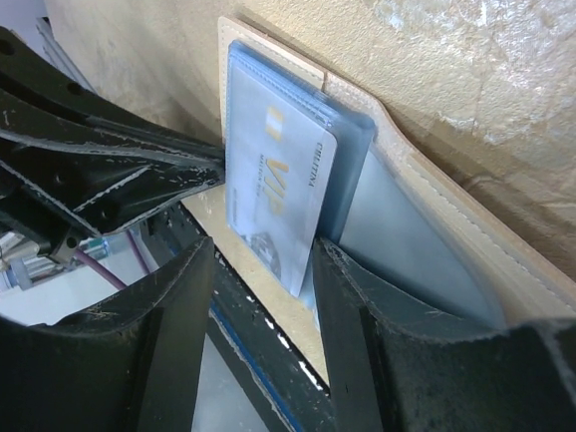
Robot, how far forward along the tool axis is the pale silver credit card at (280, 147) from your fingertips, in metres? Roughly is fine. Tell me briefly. Still 0.02 m.
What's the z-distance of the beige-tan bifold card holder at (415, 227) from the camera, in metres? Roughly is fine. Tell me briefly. About 0.11 m from the camera.
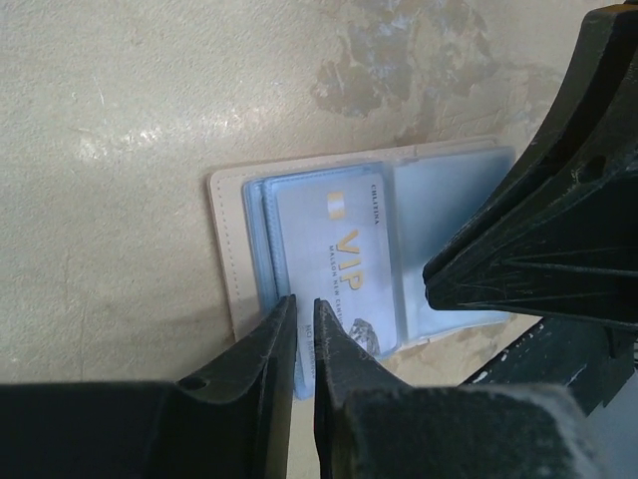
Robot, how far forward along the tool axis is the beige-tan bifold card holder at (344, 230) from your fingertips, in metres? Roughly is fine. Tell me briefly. Still 0.03 m.
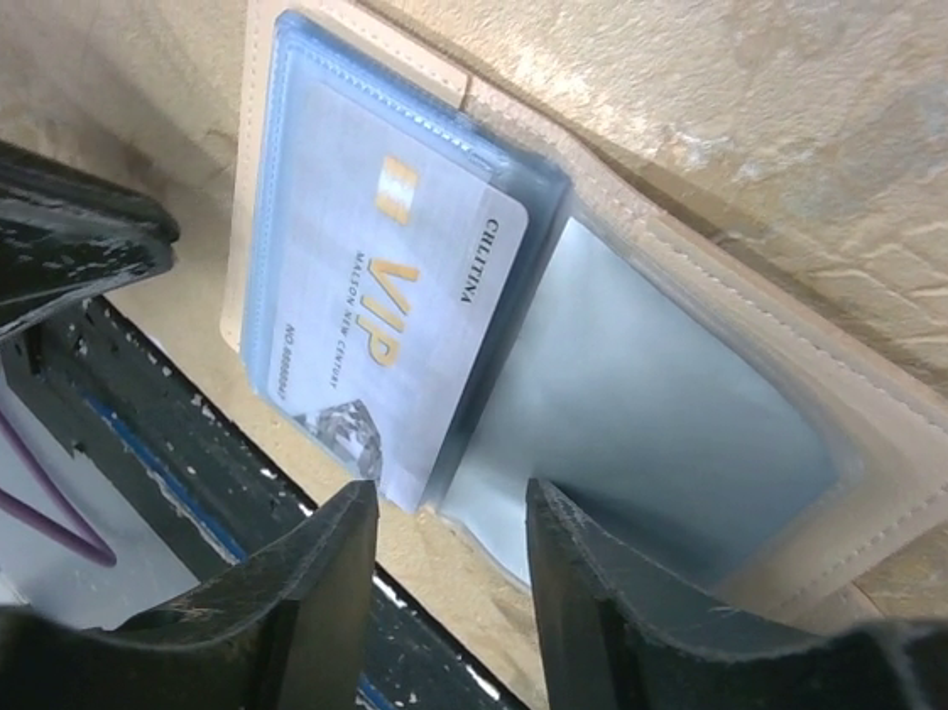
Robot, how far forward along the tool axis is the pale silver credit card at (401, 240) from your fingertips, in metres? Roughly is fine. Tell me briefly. Still 0.03 m.
